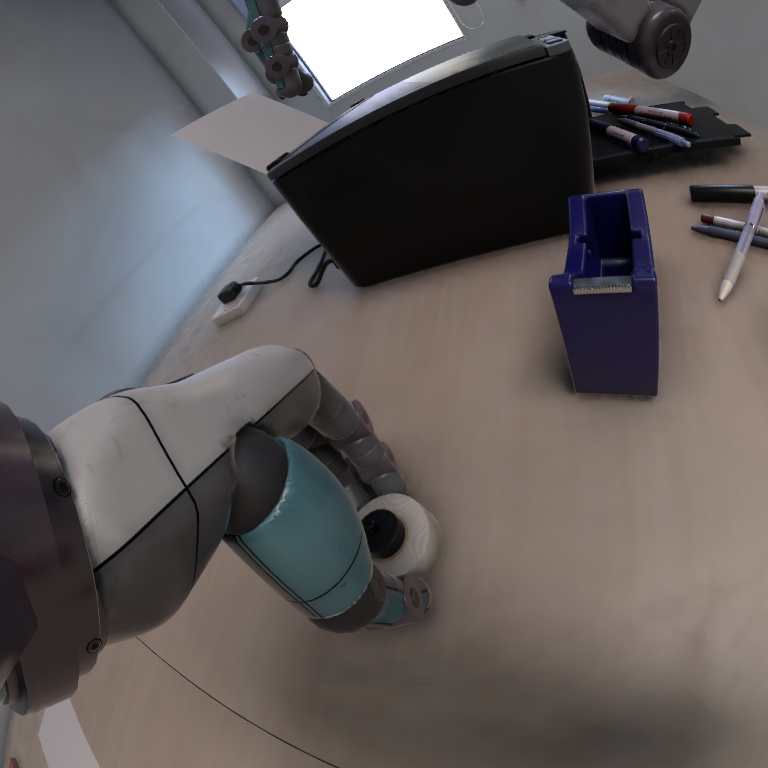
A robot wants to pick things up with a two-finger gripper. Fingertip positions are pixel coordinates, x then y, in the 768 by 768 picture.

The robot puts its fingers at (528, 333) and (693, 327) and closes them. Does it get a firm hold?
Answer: Yes

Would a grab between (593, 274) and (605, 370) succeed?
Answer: Yes

